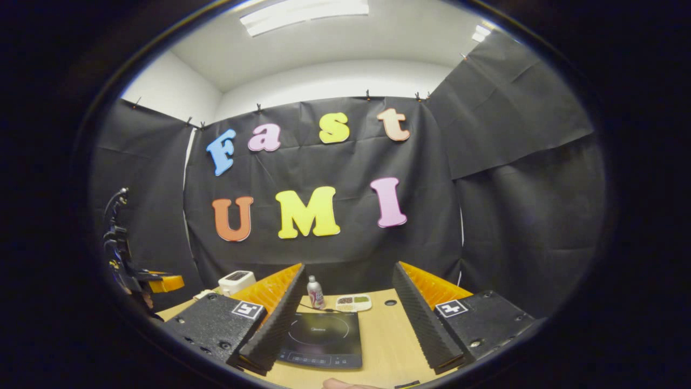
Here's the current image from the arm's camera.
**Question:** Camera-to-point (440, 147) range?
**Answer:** 101.2 cm

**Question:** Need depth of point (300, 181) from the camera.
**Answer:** 104.1 cm

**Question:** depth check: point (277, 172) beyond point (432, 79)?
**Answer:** no

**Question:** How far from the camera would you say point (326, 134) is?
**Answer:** 110.2 cm

